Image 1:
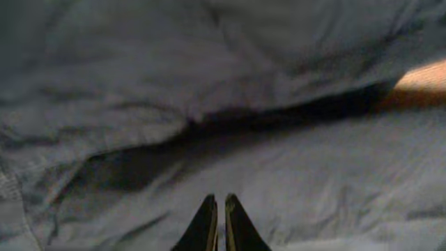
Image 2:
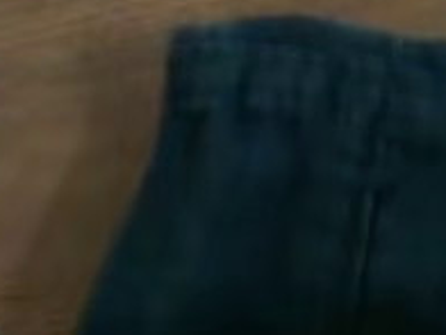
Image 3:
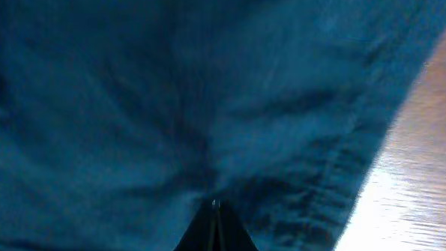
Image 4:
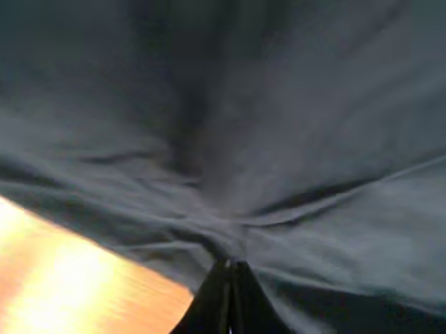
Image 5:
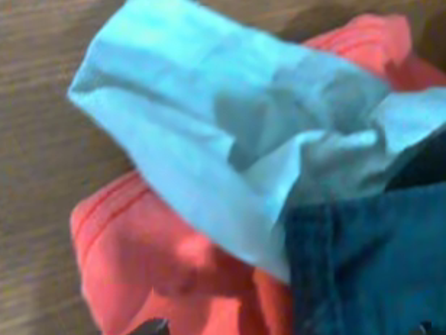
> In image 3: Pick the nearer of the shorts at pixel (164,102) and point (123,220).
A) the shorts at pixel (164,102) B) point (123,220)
A
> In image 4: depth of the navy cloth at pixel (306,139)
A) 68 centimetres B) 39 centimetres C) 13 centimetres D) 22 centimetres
C
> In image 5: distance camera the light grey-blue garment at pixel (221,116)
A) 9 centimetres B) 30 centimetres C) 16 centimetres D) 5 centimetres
C
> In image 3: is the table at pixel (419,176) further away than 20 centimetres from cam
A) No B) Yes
A
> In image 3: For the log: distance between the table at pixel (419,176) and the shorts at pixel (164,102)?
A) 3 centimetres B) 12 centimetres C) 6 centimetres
B
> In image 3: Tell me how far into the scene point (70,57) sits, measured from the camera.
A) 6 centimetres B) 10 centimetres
B
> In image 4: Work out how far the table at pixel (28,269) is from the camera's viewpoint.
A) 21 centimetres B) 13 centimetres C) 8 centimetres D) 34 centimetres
A
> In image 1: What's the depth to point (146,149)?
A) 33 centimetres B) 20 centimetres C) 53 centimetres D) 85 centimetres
B
